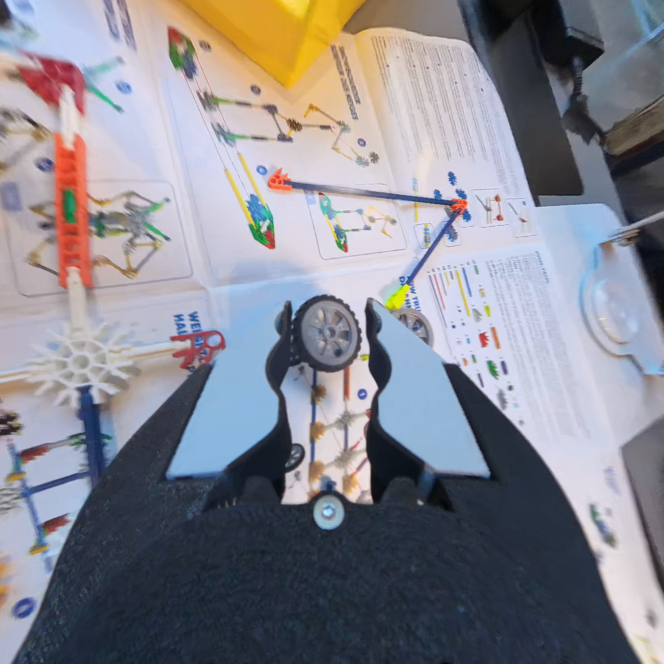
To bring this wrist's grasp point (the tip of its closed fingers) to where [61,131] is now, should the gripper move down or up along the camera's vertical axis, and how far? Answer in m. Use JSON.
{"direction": "up", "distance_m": 0.082}

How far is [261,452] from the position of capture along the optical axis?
2.62 inches

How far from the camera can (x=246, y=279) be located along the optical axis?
0.160m

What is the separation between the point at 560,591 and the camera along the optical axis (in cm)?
4.5

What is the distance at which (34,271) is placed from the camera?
127mm

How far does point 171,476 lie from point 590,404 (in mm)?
316

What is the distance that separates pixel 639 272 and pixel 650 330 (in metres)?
0.064

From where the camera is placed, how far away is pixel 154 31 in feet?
0.534

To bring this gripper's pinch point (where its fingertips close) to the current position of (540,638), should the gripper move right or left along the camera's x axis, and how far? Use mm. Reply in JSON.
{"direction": "right", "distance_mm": 29}

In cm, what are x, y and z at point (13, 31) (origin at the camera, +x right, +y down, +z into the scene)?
(-15.8, -14.9, 13.8)

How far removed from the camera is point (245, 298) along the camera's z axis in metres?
0.158

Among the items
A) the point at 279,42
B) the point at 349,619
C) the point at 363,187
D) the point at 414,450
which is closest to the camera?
the point at 349,619

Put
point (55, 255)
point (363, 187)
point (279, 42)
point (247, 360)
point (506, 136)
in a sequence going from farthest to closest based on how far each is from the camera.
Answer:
point (506, 136) → point (363, 187) → point (279, 42) → point (55, 255) → point (247, 360)

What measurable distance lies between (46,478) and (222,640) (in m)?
0.134

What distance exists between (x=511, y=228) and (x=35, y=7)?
335mm

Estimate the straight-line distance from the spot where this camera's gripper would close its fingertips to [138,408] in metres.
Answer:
0.107

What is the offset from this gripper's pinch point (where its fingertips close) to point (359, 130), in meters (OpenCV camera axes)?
(0.020, -0.134, 0.052)

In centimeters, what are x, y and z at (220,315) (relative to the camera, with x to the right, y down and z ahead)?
(-6.1, -0.9, 15.2)

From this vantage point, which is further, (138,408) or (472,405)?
(138,408)

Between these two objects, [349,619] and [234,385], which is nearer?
[349,619]

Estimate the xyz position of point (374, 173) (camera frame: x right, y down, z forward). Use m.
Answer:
(0.031, -0.116, 0.203)

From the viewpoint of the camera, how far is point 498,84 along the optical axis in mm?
279

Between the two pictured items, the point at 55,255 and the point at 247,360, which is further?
the point at 55,255

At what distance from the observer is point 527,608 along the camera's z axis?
4.1 centimetres

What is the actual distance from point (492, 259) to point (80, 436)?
0.288m

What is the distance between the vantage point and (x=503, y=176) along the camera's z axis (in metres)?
0.252

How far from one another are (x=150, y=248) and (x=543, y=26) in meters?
0.483
